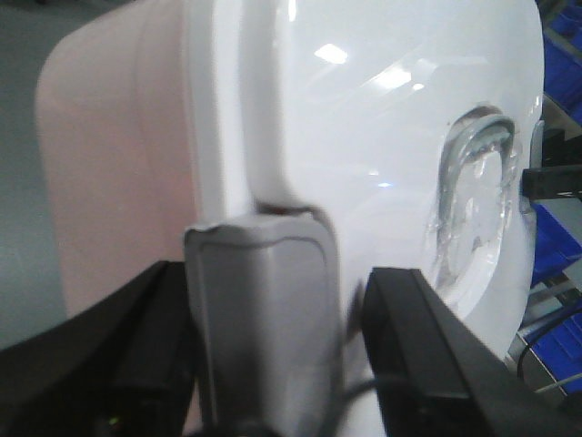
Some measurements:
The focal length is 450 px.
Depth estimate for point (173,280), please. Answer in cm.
10 cm
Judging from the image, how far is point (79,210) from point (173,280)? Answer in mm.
70 mm
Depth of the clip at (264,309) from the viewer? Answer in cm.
9 cm
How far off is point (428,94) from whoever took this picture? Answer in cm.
14 cm
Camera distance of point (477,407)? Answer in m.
0.06 m
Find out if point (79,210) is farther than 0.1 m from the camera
yes
